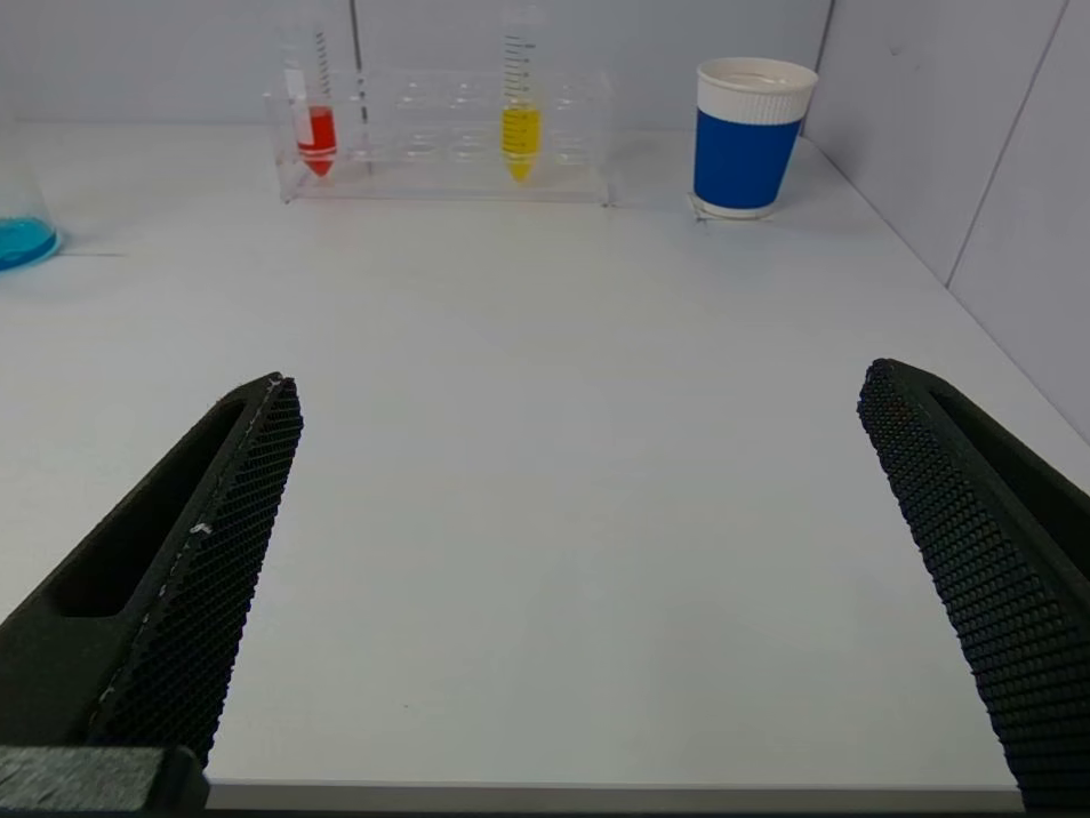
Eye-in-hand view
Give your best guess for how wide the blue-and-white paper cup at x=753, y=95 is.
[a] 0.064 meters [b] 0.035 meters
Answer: [a]
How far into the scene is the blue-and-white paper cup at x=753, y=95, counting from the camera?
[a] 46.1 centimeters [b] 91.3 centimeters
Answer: [a]
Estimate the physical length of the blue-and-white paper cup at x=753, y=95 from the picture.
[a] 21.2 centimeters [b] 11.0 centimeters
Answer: [b]
